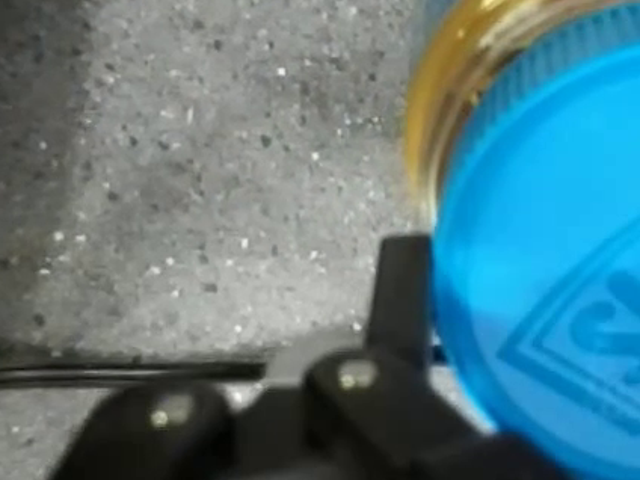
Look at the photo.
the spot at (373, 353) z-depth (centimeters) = 12
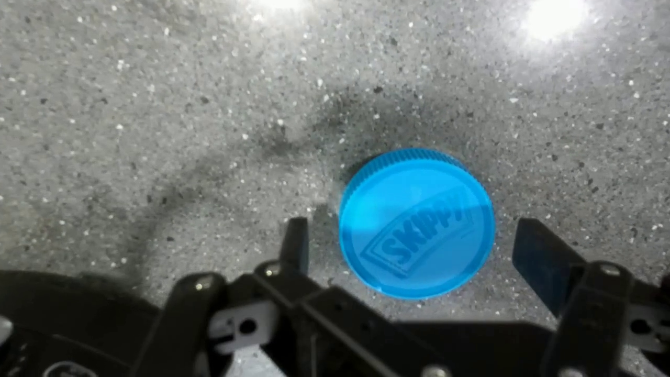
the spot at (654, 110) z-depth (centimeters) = 18
